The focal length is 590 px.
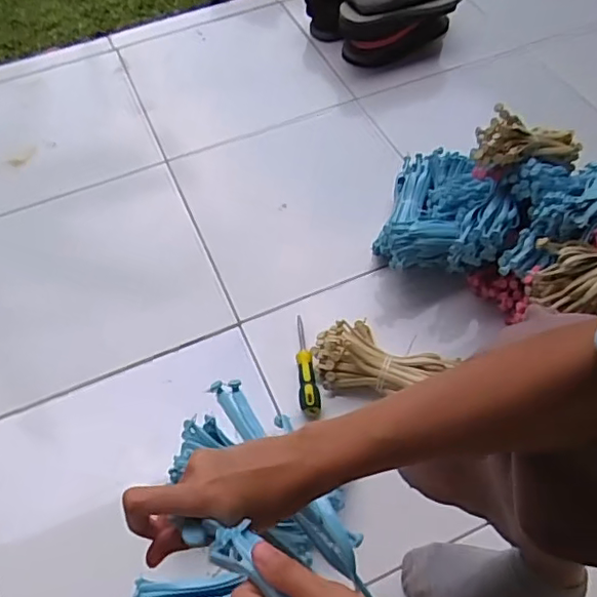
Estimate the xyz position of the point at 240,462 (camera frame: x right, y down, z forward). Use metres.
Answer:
(-0.037, 0.105, 0.378)

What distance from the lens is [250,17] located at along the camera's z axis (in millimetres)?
1313

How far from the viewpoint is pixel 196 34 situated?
1280 millimetres

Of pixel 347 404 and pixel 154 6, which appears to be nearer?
pixel 347 404

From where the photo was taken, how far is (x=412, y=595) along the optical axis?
0.655m

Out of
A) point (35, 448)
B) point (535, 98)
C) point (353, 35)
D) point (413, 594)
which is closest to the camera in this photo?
point (413, 594)

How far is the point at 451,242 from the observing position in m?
0.839

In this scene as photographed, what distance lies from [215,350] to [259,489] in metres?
0.516

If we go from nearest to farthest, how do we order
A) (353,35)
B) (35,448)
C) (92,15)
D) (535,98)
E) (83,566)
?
(83,566) → (35,448) → (353,35) → (535,98) → (92,15)

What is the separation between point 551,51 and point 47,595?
4.177ft

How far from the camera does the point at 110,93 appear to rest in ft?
3.938

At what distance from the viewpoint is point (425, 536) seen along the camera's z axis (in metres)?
0.708

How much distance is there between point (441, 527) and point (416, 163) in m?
0.562

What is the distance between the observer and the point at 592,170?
87.5 centimetres

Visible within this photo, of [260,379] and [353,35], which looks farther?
[353,35]

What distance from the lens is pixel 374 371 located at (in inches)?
31.03

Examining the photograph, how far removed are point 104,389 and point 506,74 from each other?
0.985m

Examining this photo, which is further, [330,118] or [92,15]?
[92,15]

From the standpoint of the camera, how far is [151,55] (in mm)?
1266

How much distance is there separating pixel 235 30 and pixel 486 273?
828 millimetres

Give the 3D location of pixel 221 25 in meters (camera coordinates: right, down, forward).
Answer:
(-0.169, -0.597, 1.289)

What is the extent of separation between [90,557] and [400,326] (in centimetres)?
54.9

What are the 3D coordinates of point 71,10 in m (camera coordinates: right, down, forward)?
(-0.690, -0.874, 1.792)
